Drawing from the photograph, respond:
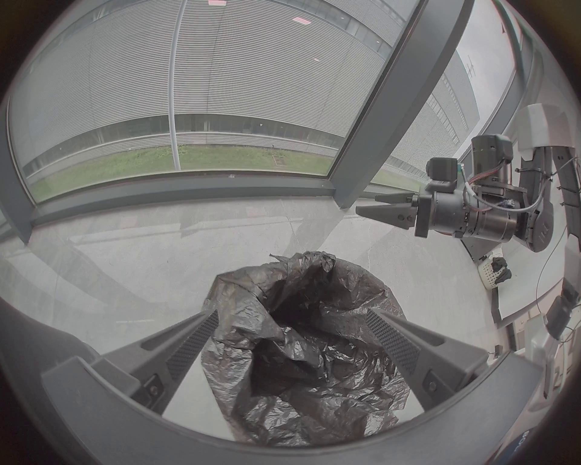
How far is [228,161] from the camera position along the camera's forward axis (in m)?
0.490

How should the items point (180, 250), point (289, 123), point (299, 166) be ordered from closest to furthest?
point (180, 250) < point (289, 123) < point (299, 166)

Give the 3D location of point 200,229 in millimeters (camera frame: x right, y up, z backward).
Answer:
(-255, 11, -409)

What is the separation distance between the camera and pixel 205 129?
0.375 metres

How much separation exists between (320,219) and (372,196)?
0.439 m

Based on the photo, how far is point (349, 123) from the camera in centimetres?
50.7

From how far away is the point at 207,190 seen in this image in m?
0.455

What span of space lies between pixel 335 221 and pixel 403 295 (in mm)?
398

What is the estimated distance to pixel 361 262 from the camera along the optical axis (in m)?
0.528

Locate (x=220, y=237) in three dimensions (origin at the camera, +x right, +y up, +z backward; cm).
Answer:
(-19.6, -1.1, -41.5)

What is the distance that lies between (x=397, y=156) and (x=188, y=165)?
3.319 ft

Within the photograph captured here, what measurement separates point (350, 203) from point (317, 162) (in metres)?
0.222

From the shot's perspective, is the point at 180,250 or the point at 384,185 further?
the point at 384,185

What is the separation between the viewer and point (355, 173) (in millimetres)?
563

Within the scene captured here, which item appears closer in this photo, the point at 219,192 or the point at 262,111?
the point at 262,111

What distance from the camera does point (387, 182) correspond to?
89.7cm

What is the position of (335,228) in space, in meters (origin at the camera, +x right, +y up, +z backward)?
(0.168, 0.022, -0.582)

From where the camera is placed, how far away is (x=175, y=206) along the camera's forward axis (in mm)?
422

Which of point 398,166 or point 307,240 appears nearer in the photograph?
point 307,240

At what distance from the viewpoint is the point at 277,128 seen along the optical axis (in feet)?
1.493

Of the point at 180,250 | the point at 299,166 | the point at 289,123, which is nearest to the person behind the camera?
the point at 180,250

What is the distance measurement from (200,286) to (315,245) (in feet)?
1.149

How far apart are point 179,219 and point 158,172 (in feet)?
0.651
